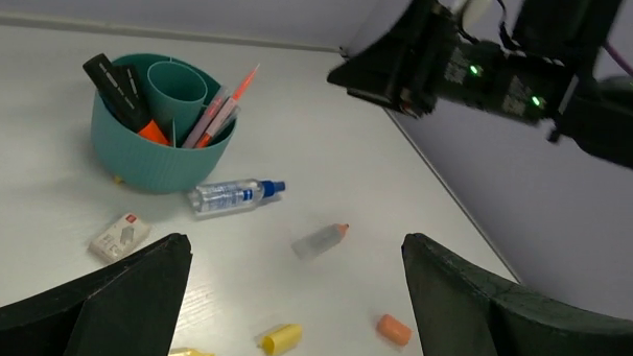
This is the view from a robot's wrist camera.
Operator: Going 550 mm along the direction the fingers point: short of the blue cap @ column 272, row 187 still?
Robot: No
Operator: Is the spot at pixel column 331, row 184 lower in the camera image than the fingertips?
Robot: No
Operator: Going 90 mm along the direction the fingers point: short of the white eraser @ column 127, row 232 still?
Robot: Yes
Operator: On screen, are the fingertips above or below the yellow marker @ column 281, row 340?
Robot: Above
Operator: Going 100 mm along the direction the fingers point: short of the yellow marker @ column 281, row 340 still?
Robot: No
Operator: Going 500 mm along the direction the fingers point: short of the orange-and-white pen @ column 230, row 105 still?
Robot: No
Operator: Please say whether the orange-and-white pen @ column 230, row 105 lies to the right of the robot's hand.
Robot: No
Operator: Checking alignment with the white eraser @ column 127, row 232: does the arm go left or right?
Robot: Left
